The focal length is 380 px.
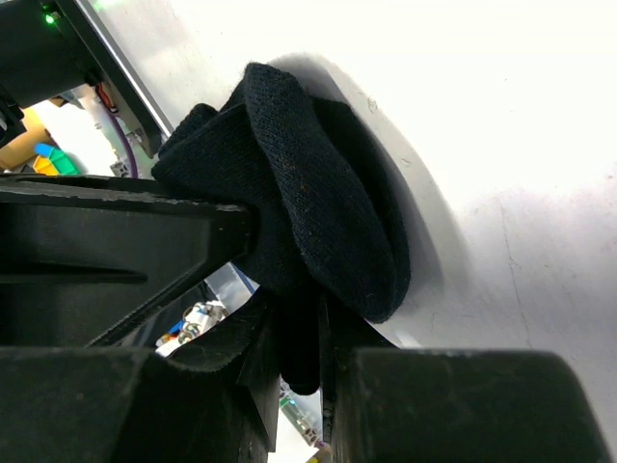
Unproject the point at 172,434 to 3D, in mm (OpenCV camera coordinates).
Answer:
(-16, 23, 43)

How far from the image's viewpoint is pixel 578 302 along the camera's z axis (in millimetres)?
66

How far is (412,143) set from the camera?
0.077 m

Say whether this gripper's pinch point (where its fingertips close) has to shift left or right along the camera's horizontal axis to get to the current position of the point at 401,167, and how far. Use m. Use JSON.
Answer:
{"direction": "right", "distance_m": 0.024}

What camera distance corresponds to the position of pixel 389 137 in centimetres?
8.2

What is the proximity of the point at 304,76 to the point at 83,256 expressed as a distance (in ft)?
0.256

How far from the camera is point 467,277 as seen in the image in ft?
0.289

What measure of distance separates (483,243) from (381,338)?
2.9cm

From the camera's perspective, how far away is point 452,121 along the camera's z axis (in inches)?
2.60

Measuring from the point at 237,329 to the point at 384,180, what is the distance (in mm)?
49

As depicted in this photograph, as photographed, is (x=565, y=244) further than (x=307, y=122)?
No

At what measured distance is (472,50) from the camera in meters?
0.056

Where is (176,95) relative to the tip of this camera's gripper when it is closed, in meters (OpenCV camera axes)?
(-0.066, -0.087, 0.043)

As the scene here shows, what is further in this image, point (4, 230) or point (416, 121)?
point (4, 230)

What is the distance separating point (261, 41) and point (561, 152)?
7.8cm

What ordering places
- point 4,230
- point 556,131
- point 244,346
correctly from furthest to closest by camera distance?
1. point 4,230
2. point 244,346
3. point 556,131

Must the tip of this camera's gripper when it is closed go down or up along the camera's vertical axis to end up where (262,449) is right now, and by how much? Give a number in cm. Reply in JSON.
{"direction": "down", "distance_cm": 3.1}

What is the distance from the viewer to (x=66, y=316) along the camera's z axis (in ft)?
0.355

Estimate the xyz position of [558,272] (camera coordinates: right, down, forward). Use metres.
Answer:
(0.043, 0.008, 0.066)

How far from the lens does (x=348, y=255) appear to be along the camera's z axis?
9.2 centimetres

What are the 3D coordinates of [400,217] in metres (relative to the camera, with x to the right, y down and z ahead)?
(0.021, -0.003, 0.094)

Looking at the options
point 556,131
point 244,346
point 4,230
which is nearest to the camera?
point 556,131

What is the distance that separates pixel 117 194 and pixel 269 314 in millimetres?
57

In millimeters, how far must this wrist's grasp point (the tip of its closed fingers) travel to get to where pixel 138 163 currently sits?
336

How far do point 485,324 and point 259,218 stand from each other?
6.7cm

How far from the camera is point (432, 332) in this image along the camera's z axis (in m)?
0.119
